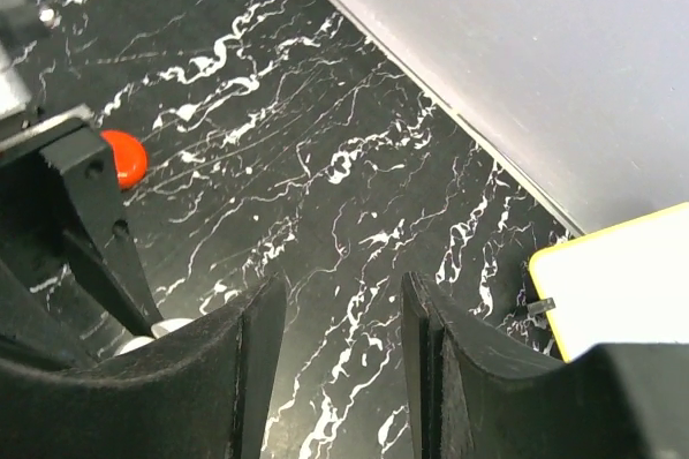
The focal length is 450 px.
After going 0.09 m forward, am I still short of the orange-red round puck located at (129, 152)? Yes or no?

yes

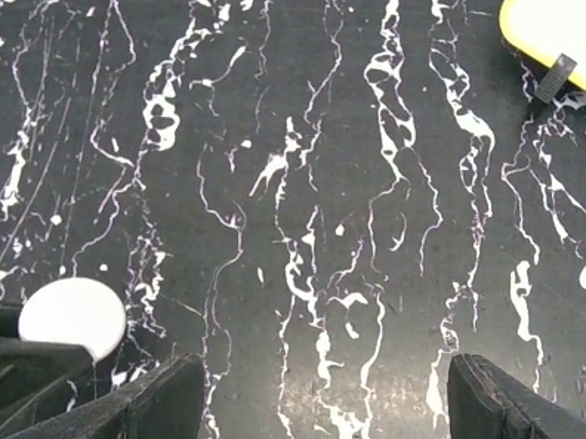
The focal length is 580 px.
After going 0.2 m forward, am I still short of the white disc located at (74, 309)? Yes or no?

no

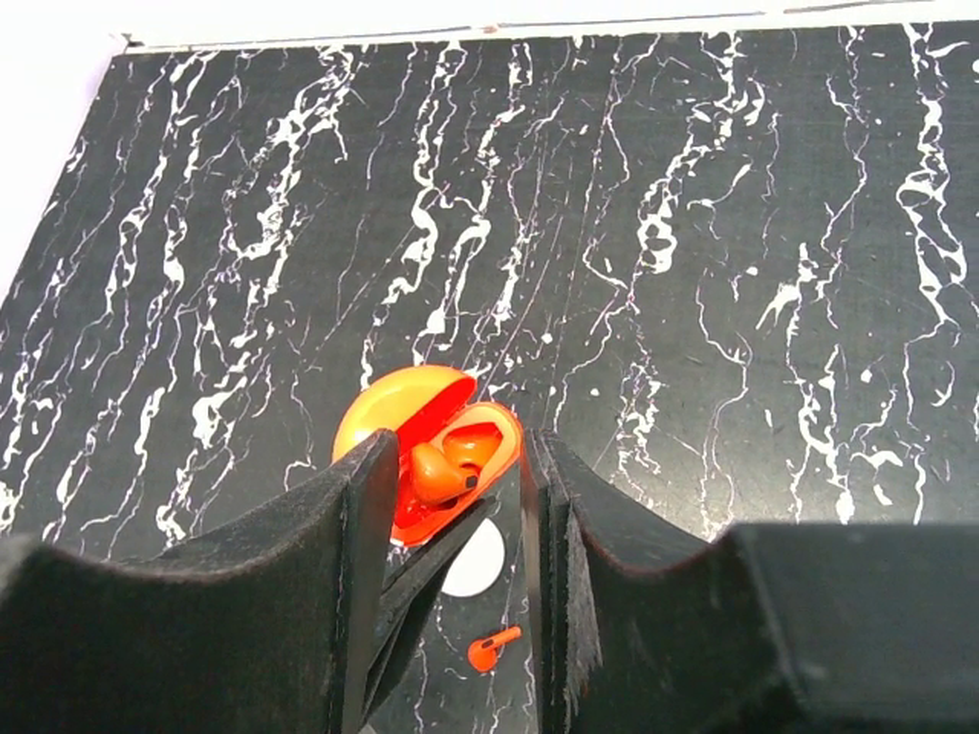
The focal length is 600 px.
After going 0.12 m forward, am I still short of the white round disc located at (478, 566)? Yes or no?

no

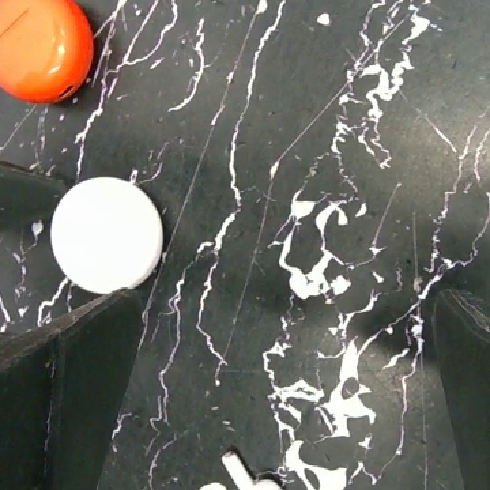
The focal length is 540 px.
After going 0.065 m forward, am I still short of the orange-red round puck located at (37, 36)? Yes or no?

yes

